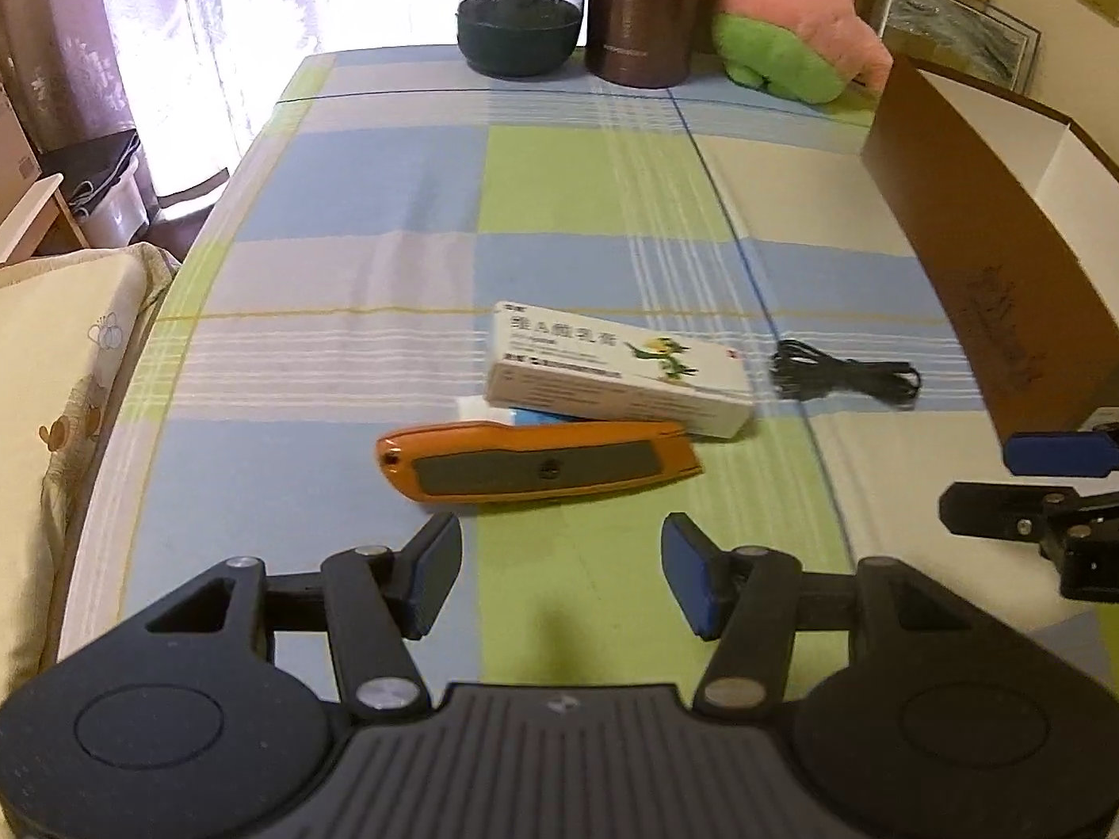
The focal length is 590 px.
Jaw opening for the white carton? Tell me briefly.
Around 5 cm across.

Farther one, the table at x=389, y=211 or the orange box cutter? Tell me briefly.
The more distant is the table.

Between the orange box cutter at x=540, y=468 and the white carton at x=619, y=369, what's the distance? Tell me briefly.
Around 6 cm.

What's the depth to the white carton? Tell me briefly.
About 26 cm.

